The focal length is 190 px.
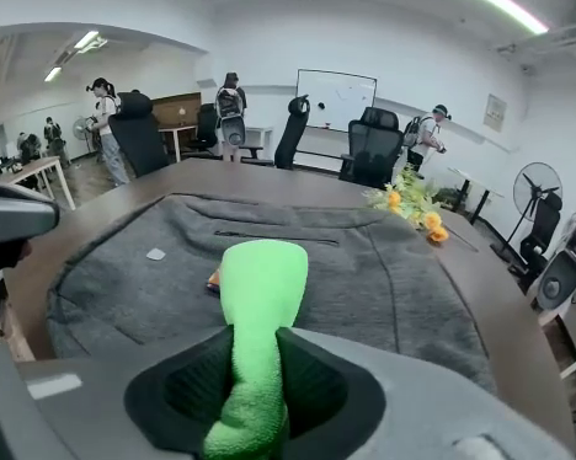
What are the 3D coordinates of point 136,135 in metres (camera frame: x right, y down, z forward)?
(-0.960, -0.631, 0.892)

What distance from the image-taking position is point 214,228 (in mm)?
257

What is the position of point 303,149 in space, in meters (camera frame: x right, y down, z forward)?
(0.290, -1.408, 3.146)

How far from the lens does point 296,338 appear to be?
0.084 meters

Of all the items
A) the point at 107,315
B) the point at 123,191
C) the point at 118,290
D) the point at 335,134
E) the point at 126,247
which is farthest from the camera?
the point at 335,134

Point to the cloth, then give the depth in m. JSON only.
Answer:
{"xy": [261, 279], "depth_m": 0.112}

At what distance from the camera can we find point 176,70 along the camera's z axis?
2653mm

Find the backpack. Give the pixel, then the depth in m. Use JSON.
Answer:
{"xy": [394, 285], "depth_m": 0.159}

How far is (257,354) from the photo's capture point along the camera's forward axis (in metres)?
0.088

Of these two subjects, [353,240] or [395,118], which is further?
[395,118]

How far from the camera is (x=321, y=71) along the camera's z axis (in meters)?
2.337

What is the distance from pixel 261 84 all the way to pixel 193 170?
3.094 m

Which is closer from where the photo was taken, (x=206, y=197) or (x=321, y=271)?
(x=321, y=271)

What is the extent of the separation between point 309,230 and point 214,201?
0.167 metres

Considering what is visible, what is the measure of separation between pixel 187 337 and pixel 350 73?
3.480 m

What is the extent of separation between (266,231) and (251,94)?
3603 millimetres

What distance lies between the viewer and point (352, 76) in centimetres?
228.9

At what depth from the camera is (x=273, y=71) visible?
2563mm

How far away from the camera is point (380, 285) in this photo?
164 mm
